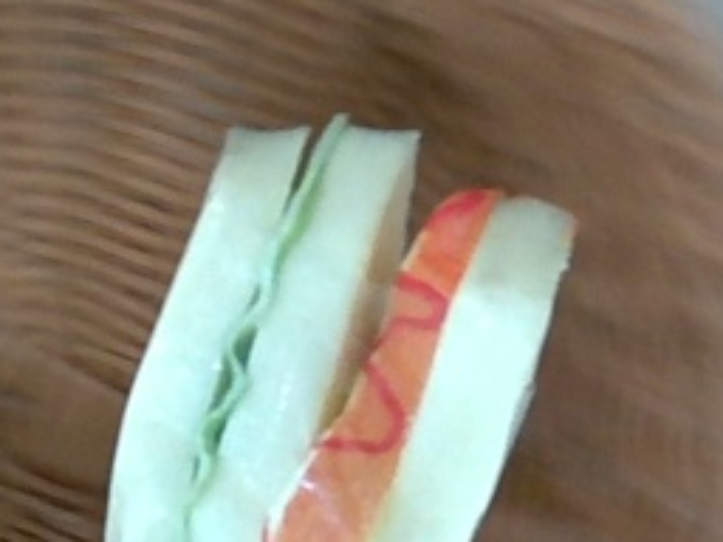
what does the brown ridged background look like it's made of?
it looks like a woven or wood-like material.
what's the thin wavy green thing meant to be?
a piece of lettuce
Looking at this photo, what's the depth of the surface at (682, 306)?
206 mm
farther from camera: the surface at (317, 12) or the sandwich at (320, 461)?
the surface at (317, 12)
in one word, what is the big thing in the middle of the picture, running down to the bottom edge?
sandwich
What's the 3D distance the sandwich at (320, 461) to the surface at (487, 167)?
111 mm
